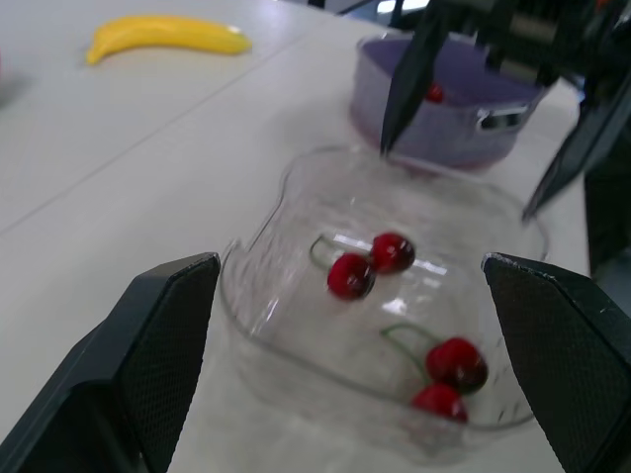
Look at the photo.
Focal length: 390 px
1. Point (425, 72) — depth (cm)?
18.7 cm
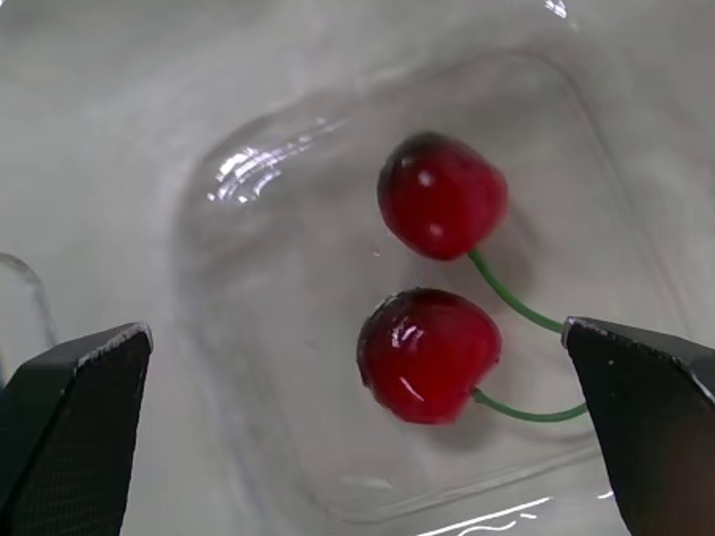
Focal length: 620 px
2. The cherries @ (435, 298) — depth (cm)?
15.5 cm
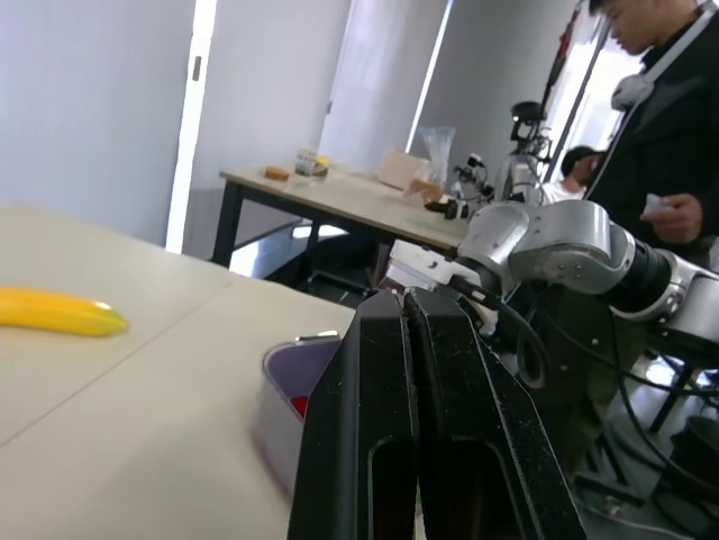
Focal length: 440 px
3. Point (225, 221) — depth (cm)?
124.0 cm
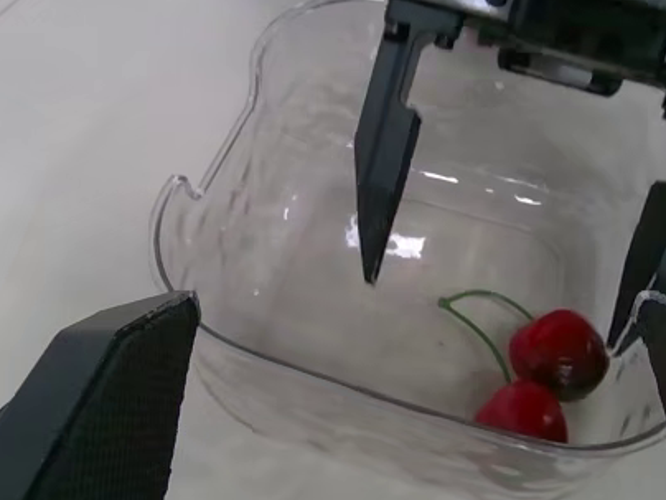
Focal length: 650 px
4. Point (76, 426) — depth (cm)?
6.2 cm
